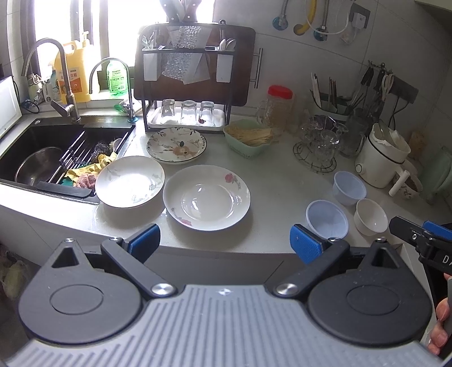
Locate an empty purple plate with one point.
No empty purple plate in view, so I can't say.
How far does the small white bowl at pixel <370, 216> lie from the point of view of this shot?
51.8 centimeters.
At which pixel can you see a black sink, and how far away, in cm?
<56, 147>, 78.4 centimeters
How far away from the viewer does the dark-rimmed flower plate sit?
66.6 centimeters.
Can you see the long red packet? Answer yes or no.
No.
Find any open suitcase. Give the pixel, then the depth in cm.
I don't see the open suitcase anywhere in the frame.
